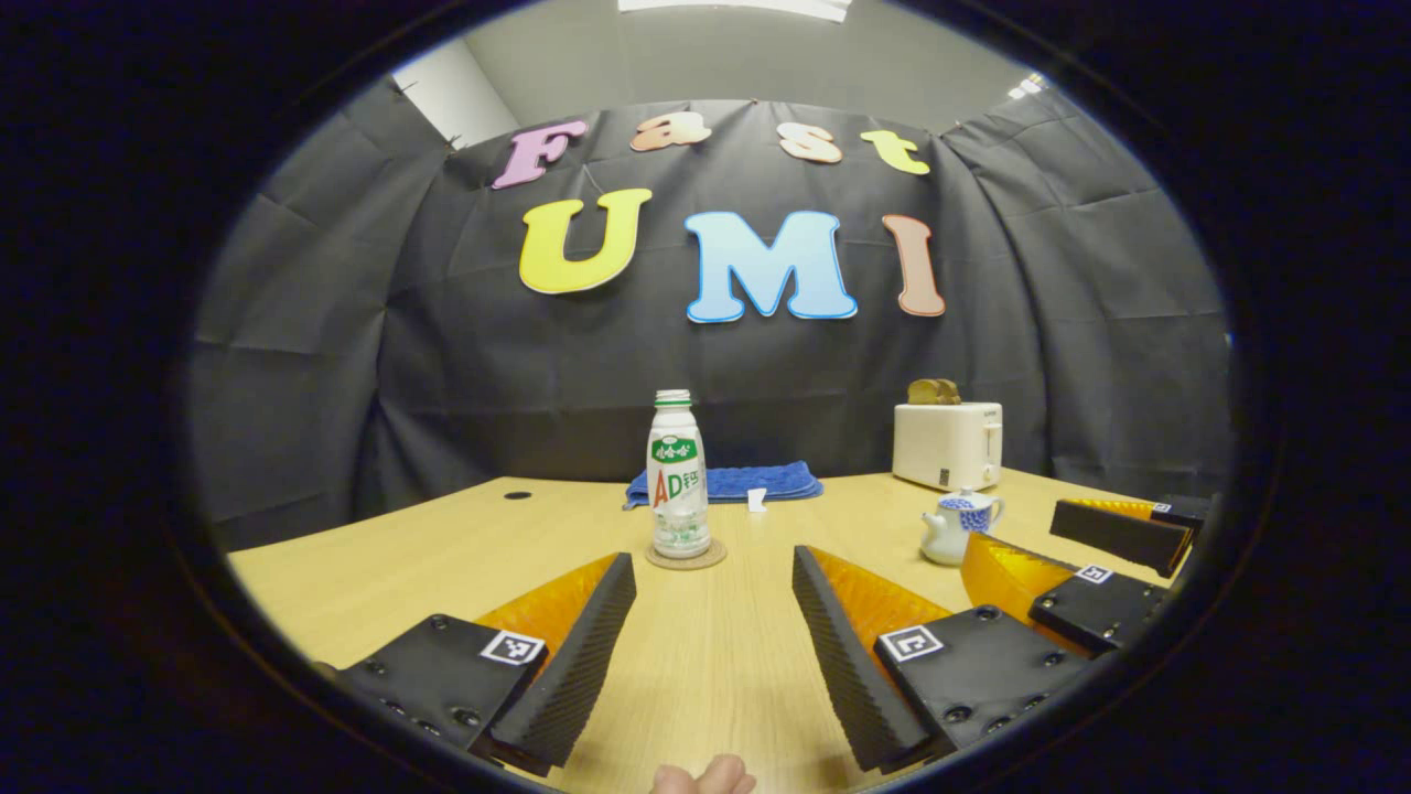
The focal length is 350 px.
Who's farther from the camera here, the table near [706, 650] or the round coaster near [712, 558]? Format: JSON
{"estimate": "round coaster"}
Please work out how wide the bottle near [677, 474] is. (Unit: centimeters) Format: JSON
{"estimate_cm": 6.1}
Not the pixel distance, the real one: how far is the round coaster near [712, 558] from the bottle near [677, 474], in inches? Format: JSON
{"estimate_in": 4.8}
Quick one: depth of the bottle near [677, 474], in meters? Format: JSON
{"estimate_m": 0.351}
